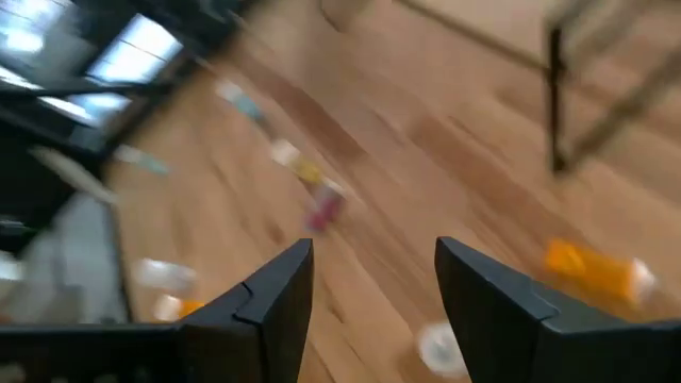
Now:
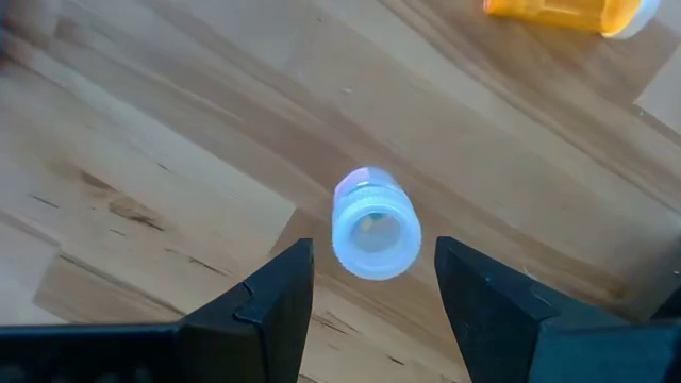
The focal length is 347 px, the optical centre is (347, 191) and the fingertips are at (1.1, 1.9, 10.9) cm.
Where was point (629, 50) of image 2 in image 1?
[644, 309]
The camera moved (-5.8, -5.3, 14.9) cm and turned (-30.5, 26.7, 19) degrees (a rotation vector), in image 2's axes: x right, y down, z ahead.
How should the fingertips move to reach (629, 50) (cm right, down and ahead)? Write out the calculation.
In image 1: (644, 309)
Lens distortion: small
Corrected for the turn = (644, 309) rotated by (30.5, -26.7, -19) degrees = (426, 55)
Shift in x = 426 - 629 = -203 px
Pixels from centre = 426 - 347 = 79 px
Depth = (focal length * move right - pixels from centre * move ahead) / shift = (347 * (-5.8) - 79 * 14.9) / (-203) = (-2012.6 - 1177.1) / (-203) = -3189.7 / (-203) = 15.7 cm
Right of the camera ≈ 12.9 cm
Down from the camera ≈ -6.5 cm
Offset = (right, down, depth) - fingertips = (12.9, -6.5, 15.7) - (1.1, 1.9, 10.9) = (11.8, -8.4, 4.8) cm
Between the fingers? no
